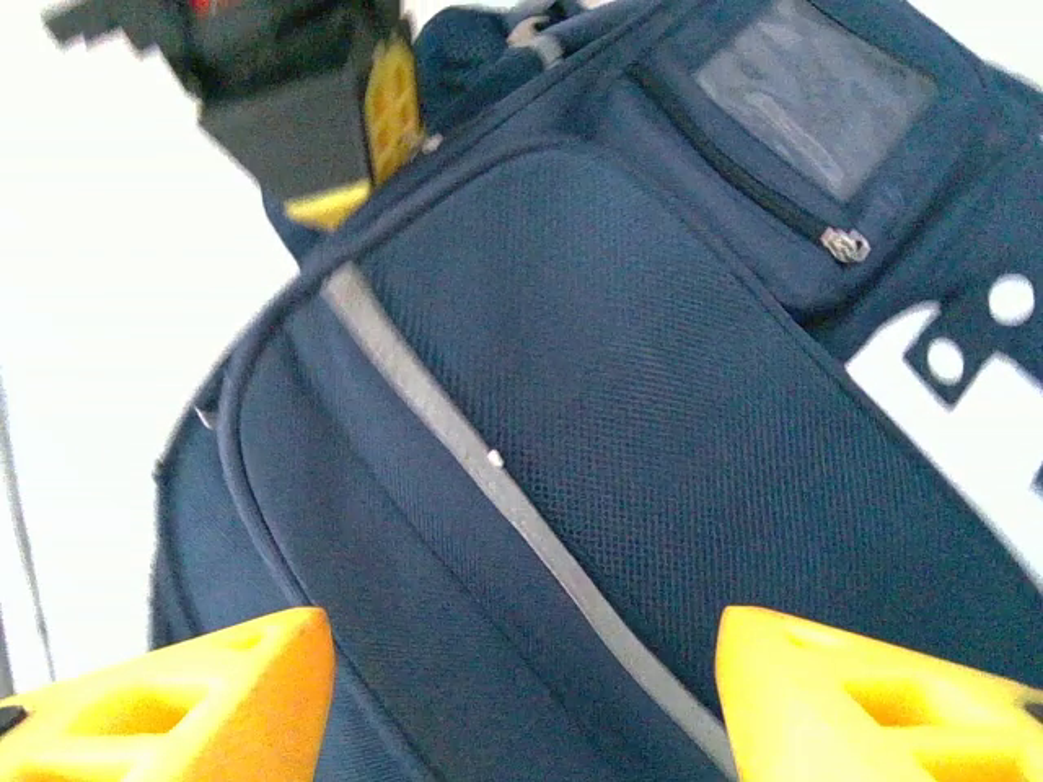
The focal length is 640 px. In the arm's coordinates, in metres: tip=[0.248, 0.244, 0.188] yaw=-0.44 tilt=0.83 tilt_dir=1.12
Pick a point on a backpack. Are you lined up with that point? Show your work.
Backpack: at (672, 349)
Spot straight below the gripper: (519, 646)
Error right in the picture ≈ 0.048 m
Error up in the picture ≈ 0.086 m
Picture right, in the arm's axes = (cos(yaw), sin(yaw)) = (cos(-0.44), sin(-0.44)) = (0.905, -0.426)
Picture up, in the arm's axes = (-sin(yaw), cos(yaw)) = (0.426, 0.905)
Move = error right · picture right + error up · picture up = 0.048 · (0.905, -0.426) + 0.086 · (0.426, 0.905) = (0.080, 0.057) m
New position = tip + move = (0.248, 0.244) + (0.080, 0.057) = (0.328, 0.301) m
Length of the move = √(0.080² + 0.057²) = 0.098 m
Lined up (within 0.02 m)? 0.098 ≥ 0.02, so no
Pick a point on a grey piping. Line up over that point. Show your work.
Grey piping: at (349, 294)
Spot straight below the gripper: (519, 646)
Error right in the picture ≈ -0.050 m
Error up in the picture ≈ 0.099 m
Picture right, in the arm's axes = (cos(yaw), sin(yaw)) = (cos(-0.44), sin(-0.44)) = (0.905, -0.426)
Picture up, in the arm's axes = (-sin(yaw), cos(yaw)) = (0.426, 0.905)
Move = error right · picture right + error up · picture up = -0.050 · (0.905, -0.426) + 0.099 · (0.426, 0.905) = (-0.003, 0.111) m
New position = tip + move = (0.248, 0.244) + (-0.003, 0.111) = (0.245, 0.355) m
Length of the move = √((-0.003)² + 0.111²) = 0.111 m
Lined up before moving (within 0.02 m)? 0.111 ≥ 0.02, so no
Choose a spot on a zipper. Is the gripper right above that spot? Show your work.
Zipper: at (849, 248)
Spot straight below the gripper: (519, 646)
Error right in the picture ≈ 0.125 m
Error up in the picture ≈ 0.138 m
Picture right, in the arm's axes = (cos(yaw), sin(yaw)) = (cos(-0.44), sin(-0.44)) = (0.905, -0.426)
Picture up, in the arm's axes = (-sin(yaw), cos(yaw)) = (0.426, 0.905)
Move = error right · picture right + error up · picture up = 0.125 · (0.905, -0.426) + 0.138 · (0.426, 0.905) = (0.172, 0.072) m
New position = tip + move = (0.248, 0.244) + (0.172, 0.072) = (0.420, 0.316) m
Length of the move = √(0.172² + 0.072²) = 0.186 m
Lined up (within 0.02 m)? 0.186 ≥ 0.02, so no
